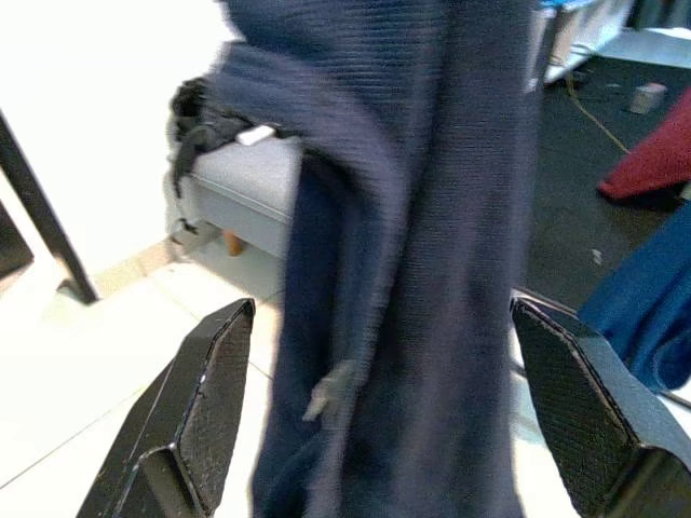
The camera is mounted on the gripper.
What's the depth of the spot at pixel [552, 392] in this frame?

0.092 meters from the camera.

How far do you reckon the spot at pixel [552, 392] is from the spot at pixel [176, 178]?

Around 1.025 meters.

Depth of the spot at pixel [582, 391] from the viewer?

Close to 0.080 meters.

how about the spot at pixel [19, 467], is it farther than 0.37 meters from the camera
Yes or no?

Yes

